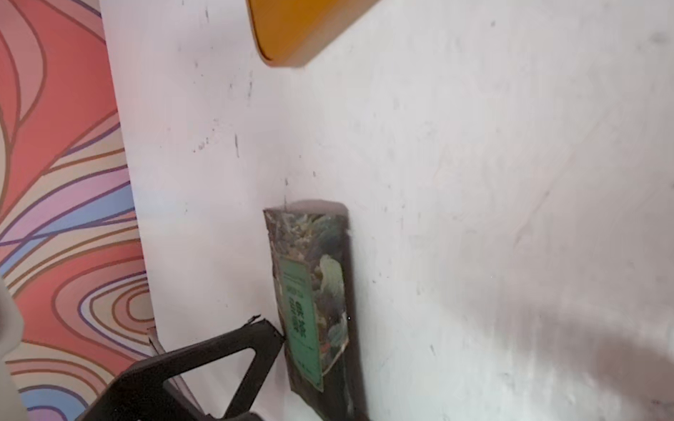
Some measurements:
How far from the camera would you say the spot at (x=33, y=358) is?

22.4 in

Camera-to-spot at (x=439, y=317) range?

5.5 in

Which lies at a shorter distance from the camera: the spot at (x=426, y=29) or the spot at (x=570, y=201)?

The spot at (x=570, y=201)

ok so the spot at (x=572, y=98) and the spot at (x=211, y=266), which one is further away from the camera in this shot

The spot at (x=211, y=266)

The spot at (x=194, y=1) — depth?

11.3 in

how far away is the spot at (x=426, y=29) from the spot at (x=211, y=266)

9.7 in

